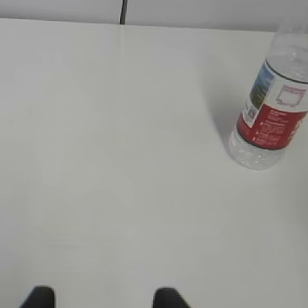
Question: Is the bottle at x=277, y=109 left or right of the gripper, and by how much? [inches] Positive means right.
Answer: +6.7

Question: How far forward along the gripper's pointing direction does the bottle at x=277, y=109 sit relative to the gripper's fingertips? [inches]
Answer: 12.8

